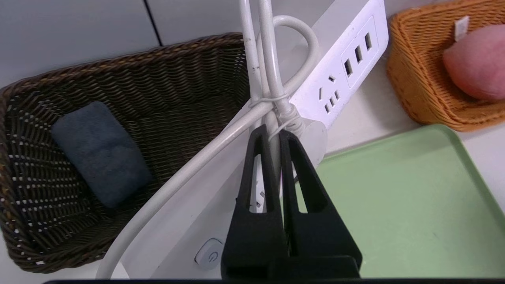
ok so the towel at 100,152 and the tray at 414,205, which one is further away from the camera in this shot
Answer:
The tray is farther.
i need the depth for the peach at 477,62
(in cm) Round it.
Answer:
Looks like 40 cm.
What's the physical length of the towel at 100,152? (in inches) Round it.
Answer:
It's 4 in long.
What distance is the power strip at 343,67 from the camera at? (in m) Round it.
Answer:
0.21 m or so.
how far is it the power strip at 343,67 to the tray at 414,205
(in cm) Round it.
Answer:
Estimated: 28 cm.
